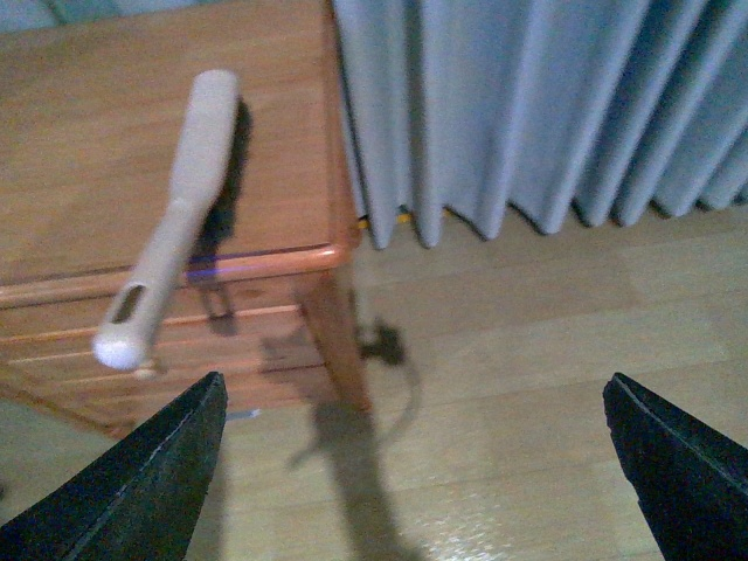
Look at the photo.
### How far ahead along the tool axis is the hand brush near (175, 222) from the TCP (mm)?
190 millimeters

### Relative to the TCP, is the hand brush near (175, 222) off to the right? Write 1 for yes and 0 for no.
0

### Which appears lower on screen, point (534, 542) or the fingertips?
point (534, 542)

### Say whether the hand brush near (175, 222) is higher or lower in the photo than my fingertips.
higher

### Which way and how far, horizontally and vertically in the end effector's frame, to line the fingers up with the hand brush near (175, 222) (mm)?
left 130 millimeters, down 39 millimeters

